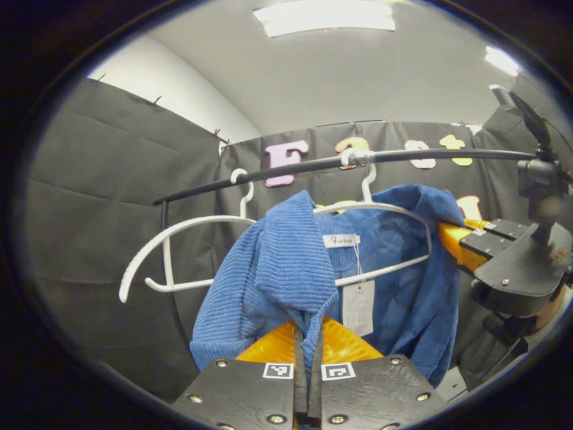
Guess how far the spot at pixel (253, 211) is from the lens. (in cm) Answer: Around 107.1 cm.
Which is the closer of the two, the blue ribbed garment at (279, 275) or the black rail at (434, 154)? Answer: The blue ribbed garment, by the look of it.
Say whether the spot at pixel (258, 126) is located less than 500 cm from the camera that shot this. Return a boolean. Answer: true
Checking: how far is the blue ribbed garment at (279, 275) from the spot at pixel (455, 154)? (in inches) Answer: Somewhere around 12.1 in.
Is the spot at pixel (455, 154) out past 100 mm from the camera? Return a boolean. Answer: true
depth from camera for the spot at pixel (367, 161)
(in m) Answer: The spot at pixel (367, 161) sits about 0.236 m away.
